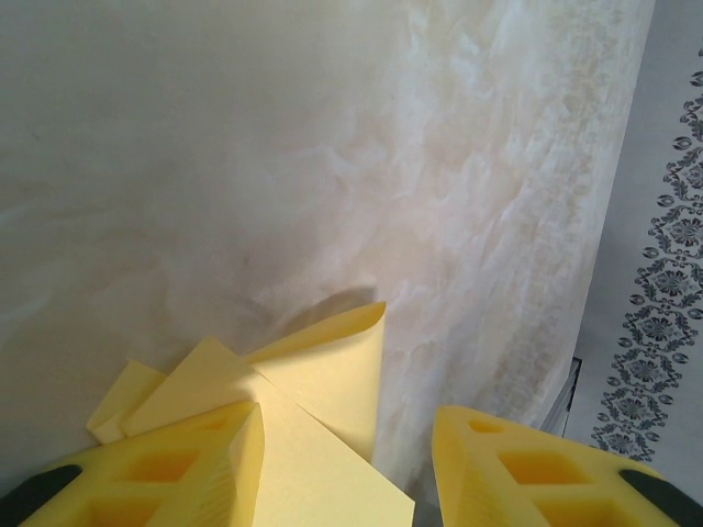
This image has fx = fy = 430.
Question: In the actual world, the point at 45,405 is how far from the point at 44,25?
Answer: 5.2 centimetres

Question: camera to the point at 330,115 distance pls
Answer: 9.5 centimetres

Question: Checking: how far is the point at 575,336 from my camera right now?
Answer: 46.9 centimetres

